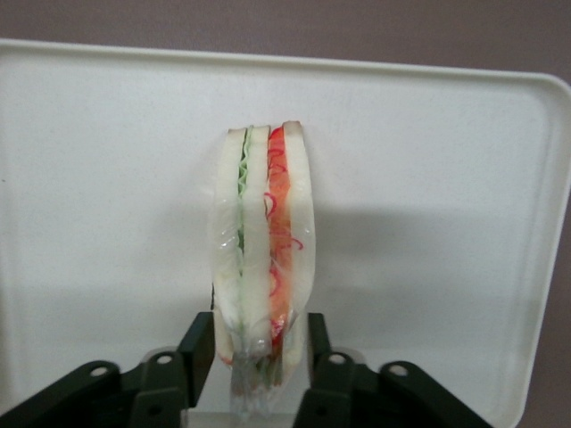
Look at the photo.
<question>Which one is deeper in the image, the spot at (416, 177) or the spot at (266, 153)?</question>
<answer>spot at (416, 177)</answer>
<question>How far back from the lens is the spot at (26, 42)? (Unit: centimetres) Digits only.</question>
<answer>20.5</answer>
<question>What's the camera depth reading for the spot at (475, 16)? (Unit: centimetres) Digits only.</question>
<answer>21.0</answer>
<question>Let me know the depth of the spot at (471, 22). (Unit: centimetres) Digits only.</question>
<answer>21.1</answer>
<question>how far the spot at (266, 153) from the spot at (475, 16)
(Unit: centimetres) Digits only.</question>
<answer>15.7</answer>
